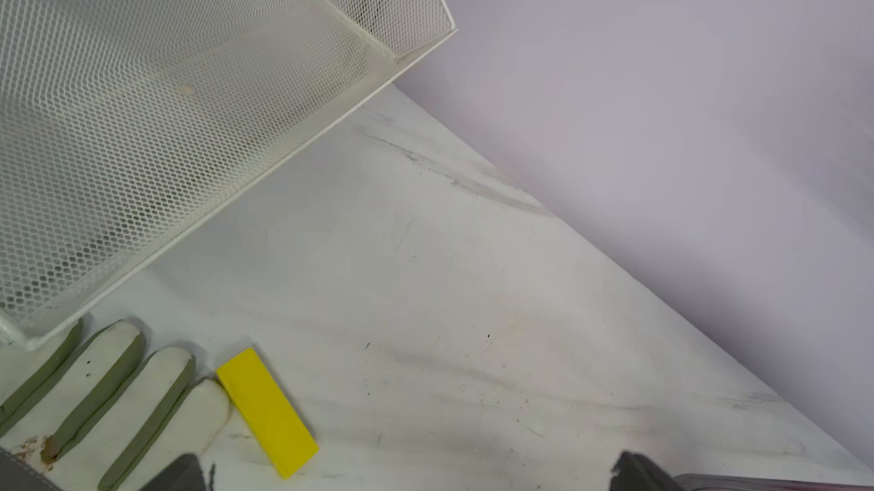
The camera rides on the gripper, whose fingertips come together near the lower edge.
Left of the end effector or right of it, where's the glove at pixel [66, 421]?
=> Left, judging by the image.
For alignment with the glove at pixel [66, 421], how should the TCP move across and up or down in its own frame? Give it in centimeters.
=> Shift 22.5cm to the left and 12.9cm down.
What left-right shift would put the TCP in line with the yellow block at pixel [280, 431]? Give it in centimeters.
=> Close to 10.1cm to the left.
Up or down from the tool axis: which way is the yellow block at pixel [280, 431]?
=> It's down.
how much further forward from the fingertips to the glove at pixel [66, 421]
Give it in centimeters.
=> About 12.8cm along the axis.
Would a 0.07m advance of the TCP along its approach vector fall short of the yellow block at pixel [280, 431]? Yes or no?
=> yes
